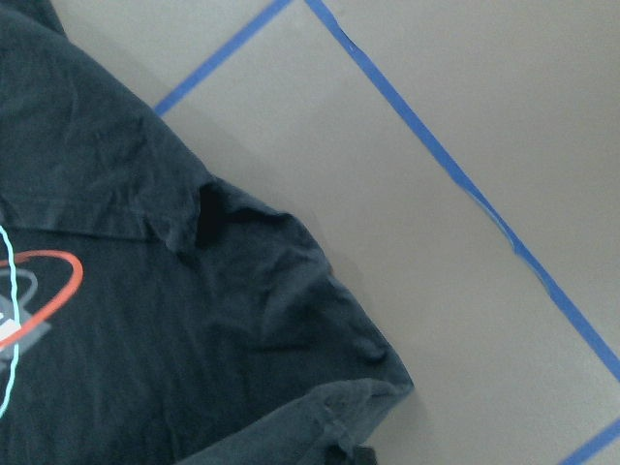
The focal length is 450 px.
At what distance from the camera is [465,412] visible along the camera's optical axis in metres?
0.33

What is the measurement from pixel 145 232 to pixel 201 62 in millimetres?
141

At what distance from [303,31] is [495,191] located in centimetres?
18.9

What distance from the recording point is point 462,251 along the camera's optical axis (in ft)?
1.09

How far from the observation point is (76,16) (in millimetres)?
366

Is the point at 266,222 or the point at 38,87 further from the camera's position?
the point at 38,87

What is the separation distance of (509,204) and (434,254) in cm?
6.5

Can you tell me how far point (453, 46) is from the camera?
334 mm

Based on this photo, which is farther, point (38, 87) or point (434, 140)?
point (38, 87)

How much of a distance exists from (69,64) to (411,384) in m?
0.36

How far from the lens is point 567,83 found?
0.33m

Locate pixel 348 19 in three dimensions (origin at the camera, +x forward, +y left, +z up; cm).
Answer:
(34.2, -2.8, 16.1)

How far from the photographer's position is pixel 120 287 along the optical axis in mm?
353

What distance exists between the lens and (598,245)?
1.056ft

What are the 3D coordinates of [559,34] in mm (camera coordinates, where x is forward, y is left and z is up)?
(327, -182, 144)

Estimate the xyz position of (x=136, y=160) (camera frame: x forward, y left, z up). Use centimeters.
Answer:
(34.6, 13.5, 5.5)

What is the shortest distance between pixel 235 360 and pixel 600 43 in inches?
14.08

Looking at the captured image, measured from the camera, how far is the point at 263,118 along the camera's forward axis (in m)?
0.35

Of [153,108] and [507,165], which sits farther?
[153,108]

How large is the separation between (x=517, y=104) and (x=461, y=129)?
0.04m

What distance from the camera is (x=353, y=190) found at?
0.34 metres
